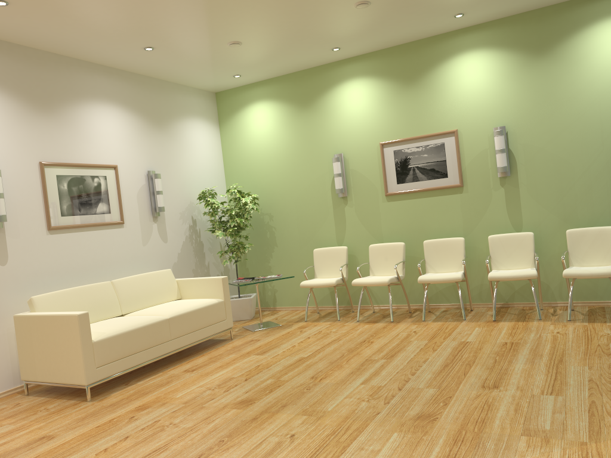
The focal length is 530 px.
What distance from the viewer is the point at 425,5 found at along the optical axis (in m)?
5.43

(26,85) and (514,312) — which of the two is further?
(514,312)

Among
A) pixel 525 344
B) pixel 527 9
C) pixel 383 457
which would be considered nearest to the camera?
pixel 383 457

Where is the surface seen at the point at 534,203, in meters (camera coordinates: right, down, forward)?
(2.62, -0.30, 6.06)

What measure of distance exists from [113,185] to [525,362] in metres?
4.70

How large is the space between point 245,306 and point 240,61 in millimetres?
3225

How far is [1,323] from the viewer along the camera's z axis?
192 inches

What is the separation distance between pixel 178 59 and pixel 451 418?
16.4 ft

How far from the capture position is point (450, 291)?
6.58m

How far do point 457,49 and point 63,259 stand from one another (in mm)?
5053

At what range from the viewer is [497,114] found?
20.3ft

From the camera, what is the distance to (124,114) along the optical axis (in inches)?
252

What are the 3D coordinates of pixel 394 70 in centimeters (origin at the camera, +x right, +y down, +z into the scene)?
(113, -202, 671)

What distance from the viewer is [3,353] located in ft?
15.9

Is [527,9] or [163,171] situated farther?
[163,171]

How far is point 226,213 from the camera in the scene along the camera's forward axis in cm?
731

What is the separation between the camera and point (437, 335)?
5.32 meters

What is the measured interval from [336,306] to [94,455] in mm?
4408

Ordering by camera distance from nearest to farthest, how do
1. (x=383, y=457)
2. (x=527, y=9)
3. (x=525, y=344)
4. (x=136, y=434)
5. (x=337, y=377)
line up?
(x=383, y=457) → (x=136, y=434) → (x=337, y=377) → (x=525, y=344) → (x=527, y=9)

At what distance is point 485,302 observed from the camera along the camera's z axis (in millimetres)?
6395

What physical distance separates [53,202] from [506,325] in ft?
15.8

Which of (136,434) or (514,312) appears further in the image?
(514,312)

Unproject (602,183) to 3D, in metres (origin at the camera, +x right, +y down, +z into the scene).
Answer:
(3.21, -0.49, 5.73)
